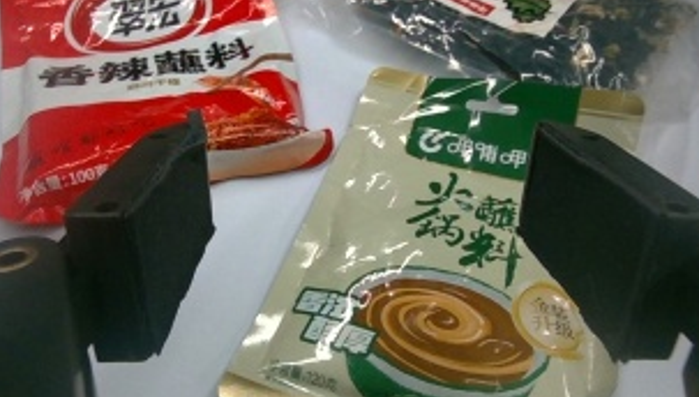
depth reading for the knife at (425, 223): Can't see any knife
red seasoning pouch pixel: (141, 49)
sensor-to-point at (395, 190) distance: 9.0 inches
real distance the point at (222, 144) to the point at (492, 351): 5.4 inches
